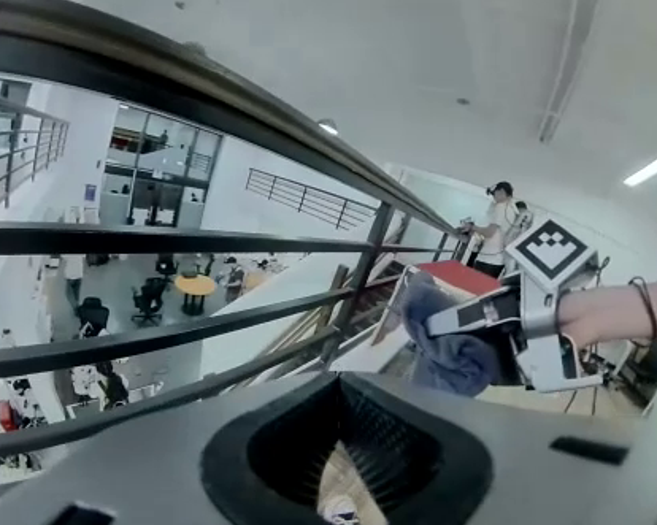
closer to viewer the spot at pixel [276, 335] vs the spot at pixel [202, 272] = The spot at pixel [276, 335].
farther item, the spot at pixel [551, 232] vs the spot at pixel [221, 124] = The spot at pixel [221, 124].
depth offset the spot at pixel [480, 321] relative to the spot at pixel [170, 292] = -219.5 inches.
